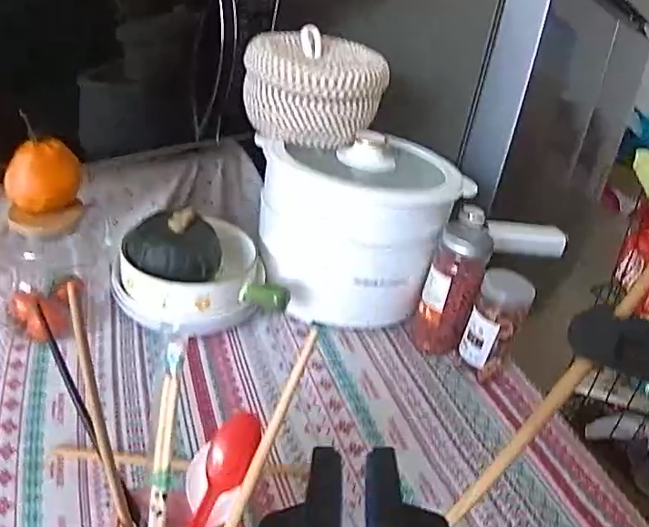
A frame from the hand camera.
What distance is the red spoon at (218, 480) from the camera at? 10.5 inches or so.
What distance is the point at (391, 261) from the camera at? 23.4 inches or so.
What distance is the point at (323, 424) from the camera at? 20.1 inches or so.
